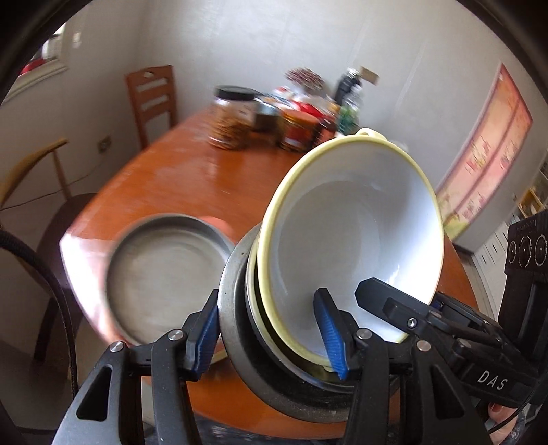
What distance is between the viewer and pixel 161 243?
201 millimetres

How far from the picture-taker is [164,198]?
29.2 centimetres

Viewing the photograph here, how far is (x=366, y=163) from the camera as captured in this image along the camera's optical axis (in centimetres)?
10.2

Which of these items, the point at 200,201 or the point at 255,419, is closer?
the point at 255,419

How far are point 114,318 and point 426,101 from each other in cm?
170.0

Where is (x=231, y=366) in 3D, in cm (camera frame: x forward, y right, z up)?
(17.2, -3.8, -12.1)

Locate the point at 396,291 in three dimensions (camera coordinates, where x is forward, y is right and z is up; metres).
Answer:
(0.101, 0.070, -0.029)

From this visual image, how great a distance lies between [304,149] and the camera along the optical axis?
20.21 inches

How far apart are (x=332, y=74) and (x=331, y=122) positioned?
0.790 meters

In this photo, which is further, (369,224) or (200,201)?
(200,201)

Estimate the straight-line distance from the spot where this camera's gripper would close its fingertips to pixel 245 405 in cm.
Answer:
12.2

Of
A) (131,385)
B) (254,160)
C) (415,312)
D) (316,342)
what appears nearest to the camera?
(131,385)

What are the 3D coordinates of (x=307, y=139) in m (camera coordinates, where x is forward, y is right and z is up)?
(0.496, 0.091, 0.258)

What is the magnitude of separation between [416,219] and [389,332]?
0.073 metres

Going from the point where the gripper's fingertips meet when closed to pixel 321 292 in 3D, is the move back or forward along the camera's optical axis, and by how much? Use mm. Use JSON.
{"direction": "back", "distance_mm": 19}

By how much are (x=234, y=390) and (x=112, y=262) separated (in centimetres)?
16.7

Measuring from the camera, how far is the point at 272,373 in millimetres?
91

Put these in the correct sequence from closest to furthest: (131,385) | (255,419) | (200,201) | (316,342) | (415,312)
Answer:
(131,385) < (415,312) < (316,342) < (255,419) < (200,201)

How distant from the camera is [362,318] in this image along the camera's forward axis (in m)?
0.124

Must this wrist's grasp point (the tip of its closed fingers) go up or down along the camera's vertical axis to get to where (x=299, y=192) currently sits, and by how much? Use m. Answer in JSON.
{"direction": "up", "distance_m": 0.058}

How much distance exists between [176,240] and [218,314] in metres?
0.136

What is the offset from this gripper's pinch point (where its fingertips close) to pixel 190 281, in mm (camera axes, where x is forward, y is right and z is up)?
(60, -78, -7)

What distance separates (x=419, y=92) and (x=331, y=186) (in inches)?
58.93

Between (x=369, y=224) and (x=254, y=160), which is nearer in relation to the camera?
(x=369, y=224)

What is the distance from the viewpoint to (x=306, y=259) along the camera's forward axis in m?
0.121

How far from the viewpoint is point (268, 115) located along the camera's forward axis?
1.676 ft

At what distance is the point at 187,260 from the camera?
7.91 inches
